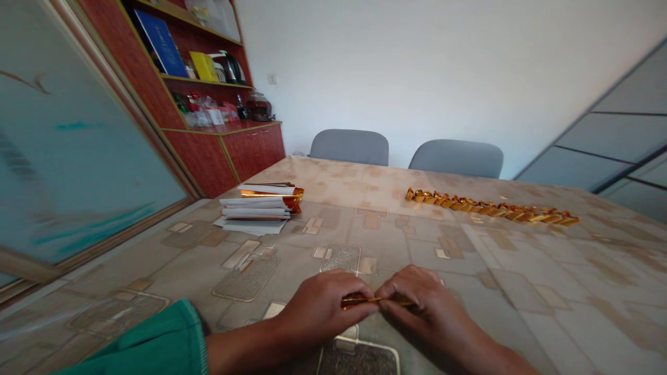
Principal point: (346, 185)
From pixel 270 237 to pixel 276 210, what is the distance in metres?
0.071

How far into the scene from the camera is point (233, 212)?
0.341 metres

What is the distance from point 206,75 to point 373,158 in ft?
4.419

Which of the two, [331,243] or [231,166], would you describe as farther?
[231,166]

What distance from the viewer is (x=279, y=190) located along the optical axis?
15.45 inches

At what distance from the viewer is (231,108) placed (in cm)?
142.6

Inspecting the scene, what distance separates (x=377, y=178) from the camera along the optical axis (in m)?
0.636

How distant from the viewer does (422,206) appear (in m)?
0.490

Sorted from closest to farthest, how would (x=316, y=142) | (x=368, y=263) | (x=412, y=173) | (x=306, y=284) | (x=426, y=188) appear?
(x=306, y=284) → (x=368, y=263) → (x=426, y=188) → (x=412, y=173) → (x=316, y=142)

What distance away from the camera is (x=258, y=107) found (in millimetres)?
1441

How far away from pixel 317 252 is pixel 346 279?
11.3cm

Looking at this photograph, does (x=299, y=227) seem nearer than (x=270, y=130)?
Yes

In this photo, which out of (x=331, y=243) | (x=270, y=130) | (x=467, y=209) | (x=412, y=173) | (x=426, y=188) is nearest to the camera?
(x=331, y=243)

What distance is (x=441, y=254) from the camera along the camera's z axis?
330 millimetres

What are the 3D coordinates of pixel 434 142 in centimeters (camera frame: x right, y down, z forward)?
(41.0, -26.4, 76.1)

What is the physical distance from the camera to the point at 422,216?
17.48 inches

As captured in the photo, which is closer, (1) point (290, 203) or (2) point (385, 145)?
(1) point (290, 203)

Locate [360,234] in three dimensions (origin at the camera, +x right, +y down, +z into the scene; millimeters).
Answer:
(31, 145, 364)

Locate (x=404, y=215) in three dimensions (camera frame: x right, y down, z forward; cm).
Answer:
(15.8, 10.7, 44.4)

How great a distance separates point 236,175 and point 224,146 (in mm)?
299

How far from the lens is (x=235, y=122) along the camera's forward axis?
1.484 m

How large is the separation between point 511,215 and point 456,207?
146 millimetres

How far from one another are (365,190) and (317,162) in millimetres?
333
